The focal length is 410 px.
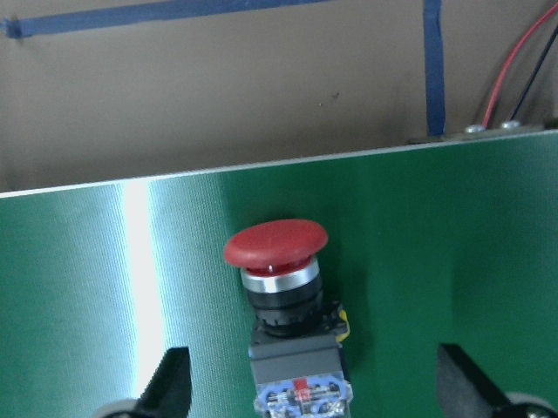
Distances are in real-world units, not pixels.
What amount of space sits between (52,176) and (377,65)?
0.663 feet

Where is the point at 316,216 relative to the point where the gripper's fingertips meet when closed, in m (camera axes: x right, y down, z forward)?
(0.003, -0.055, 0.011)

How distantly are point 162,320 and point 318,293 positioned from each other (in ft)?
0.240

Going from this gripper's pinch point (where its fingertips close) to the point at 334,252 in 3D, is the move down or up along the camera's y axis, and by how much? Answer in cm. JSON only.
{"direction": "up", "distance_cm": 3.9}

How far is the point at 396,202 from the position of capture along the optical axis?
6.64 inches

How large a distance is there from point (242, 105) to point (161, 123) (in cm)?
4.9

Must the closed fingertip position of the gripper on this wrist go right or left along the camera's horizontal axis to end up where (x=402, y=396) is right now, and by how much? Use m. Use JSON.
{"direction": "right", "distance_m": 0.042}

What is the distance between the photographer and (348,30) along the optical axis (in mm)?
224

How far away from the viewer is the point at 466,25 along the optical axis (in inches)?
8.69

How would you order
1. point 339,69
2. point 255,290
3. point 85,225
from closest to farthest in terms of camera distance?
point 255,290 < point 85,225 < point 339,69

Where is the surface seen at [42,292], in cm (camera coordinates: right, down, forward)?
(-10.8, 3.8, 18.3)

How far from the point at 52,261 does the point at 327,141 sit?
0.152 meters

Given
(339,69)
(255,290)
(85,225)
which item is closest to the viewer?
(255,290)

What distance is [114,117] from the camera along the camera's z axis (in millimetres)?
238

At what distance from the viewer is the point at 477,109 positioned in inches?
8.92

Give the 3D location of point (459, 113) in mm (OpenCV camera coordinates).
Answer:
(100, -54, 227)

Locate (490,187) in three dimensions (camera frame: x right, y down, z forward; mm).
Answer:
(86, -9, 166)

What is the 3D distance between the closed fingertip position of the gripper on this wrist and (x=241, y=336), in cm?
3.6

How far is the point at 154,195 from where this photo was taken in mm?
173

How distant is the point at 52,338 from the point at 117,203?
7.2cm

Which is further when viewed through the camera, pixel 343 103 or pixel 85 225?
pixel 343 103

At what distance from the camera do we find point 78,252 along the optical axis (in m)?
0.179

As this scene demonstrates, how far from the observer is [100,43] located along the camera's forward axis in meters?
0.232

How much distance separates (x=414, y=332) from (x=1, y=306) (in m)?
0.187

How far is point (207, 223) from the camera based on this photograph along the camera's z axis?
0.571ft
